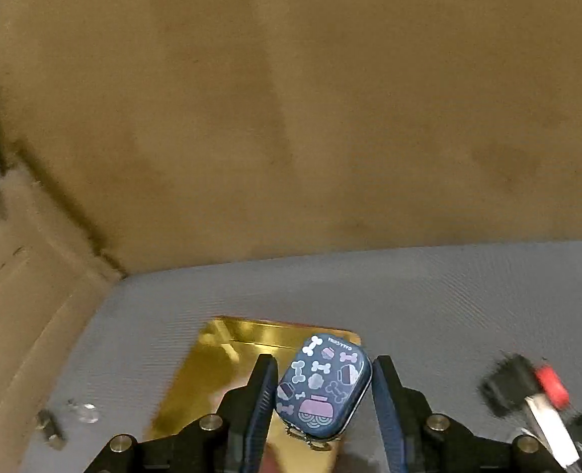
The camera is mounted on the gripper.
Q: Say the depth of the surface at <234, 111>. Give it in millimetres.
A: 370 mm.
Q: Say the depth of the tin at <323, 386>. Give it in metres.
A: 0.103 m.
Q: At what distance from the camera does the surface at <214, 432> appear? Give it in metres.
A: 0.072 m.
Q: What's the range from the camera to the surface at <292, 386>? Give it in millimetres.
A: 106 mm.
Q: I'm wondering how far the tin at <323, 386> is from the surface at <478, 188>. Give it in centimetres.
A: 39.2 cm.
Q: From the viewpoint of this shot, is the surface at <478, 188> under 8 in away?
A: Nope.
